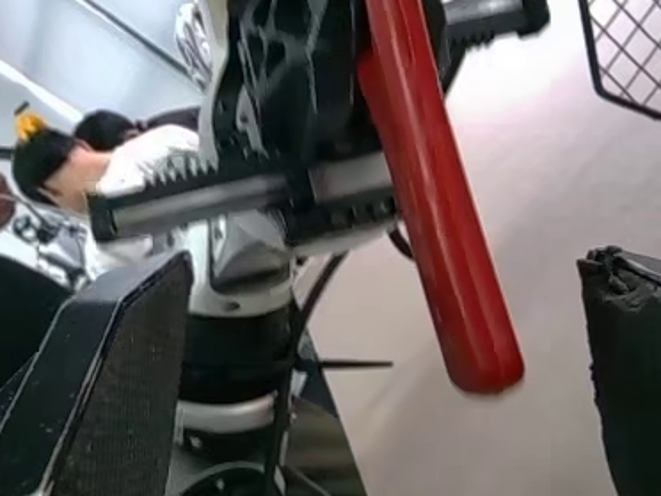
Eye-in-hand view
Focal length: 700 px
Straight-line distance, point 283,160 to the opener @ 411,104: 0.066 m.
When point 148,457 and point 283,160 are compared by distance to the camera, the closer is point 148,457.
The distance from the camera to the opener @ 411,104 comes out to 0.087 m.
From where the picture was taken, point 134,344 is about 0.078 m away.
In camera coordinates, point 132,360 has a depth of 0.077 m.
